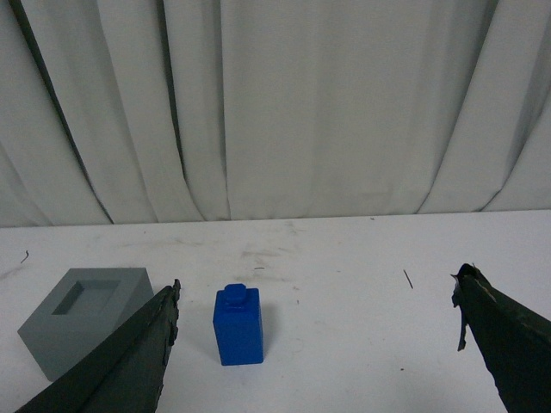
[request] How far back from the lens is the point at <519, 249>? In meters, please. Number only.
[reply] 0.526
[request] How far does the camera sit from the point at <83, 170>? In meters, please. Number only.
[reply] 0.552
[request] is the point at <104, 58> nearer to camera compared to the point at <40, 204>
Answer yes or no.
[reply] Yes
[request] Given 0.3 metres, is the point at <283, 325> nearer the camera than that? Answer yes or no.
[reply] No
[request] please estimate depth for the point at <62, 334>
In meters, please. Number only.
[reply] 0.315
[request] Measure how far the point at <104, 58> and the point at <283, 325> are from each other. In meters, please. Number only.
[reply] 0.414
